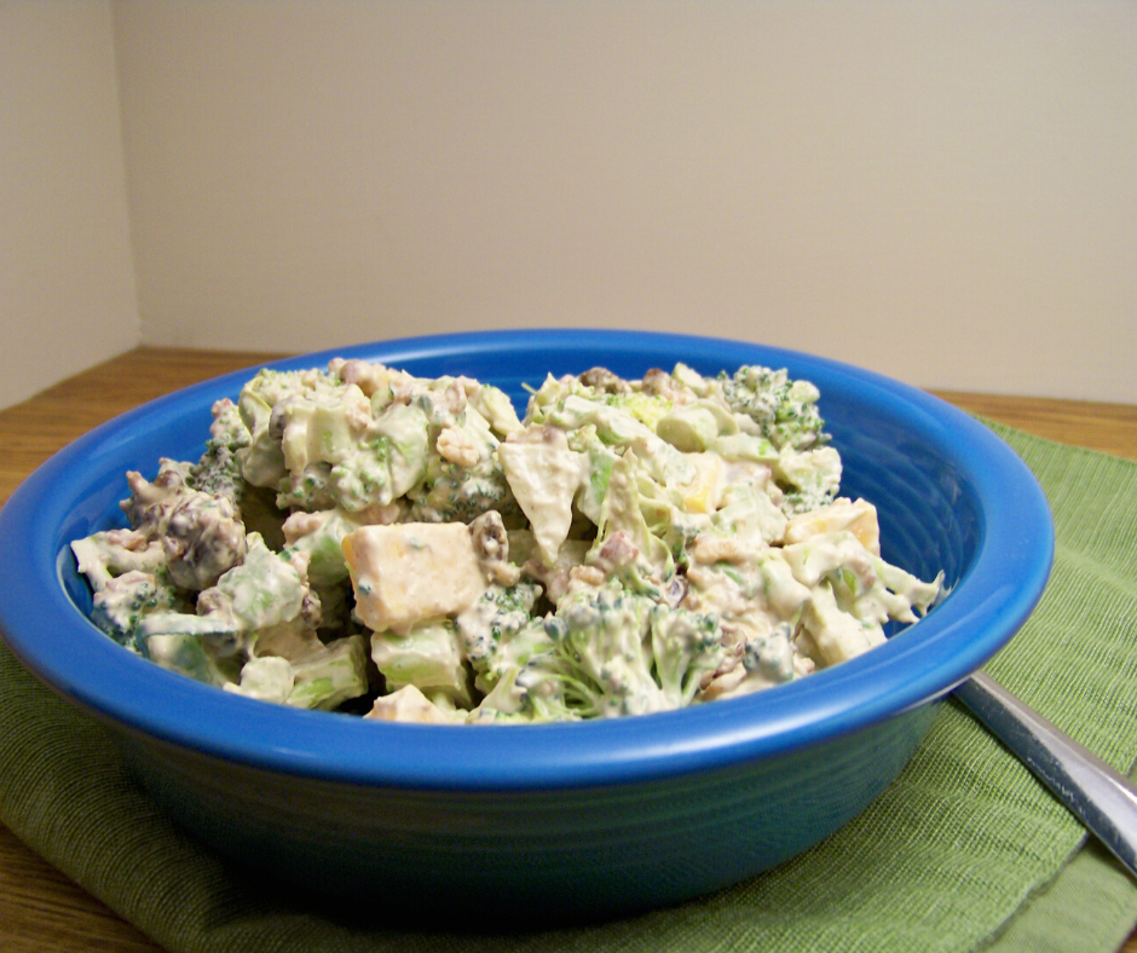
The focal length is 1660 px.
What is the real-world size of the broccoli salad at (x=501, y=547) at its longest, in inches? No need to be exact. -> around 6 inches
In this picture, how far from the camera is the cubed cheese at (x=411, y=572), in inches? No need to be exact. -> around 10 inches
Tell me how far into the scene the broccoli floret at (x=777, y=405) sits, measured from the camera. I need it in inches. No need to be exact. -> around 13 inches
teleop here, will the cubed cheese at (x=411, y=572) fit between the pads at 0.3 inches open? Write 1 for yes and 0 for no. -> 0
